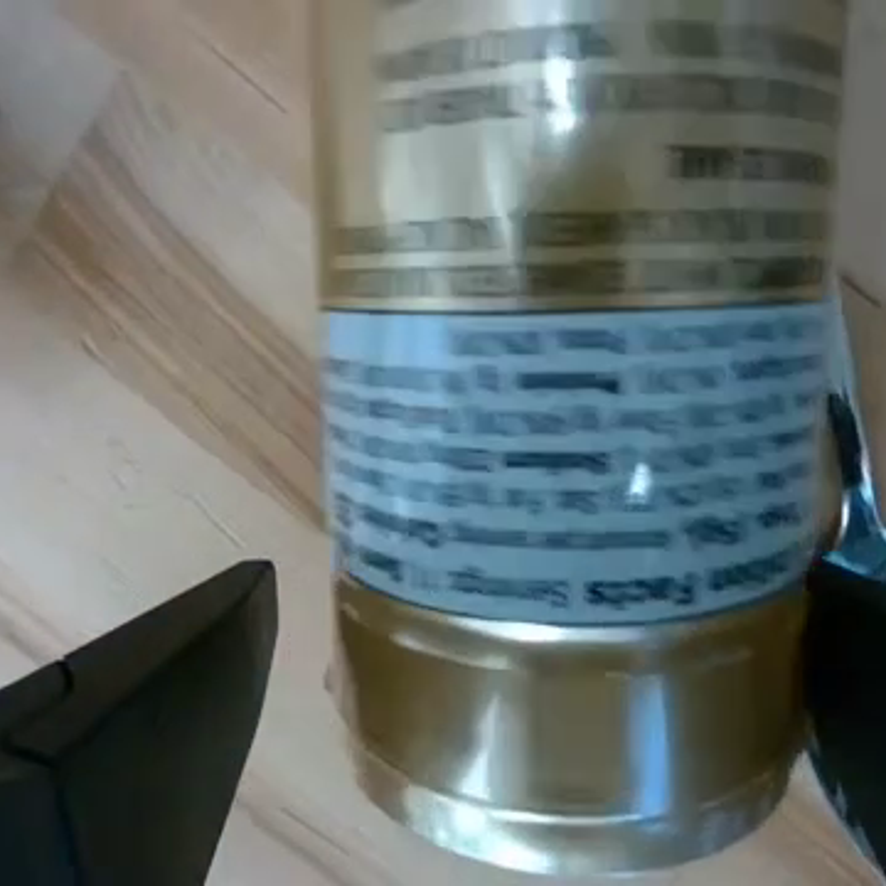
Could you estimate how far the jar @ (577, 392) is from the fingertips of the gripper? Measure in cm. Around 4.3 centimeters to the jar @ (577, 392).
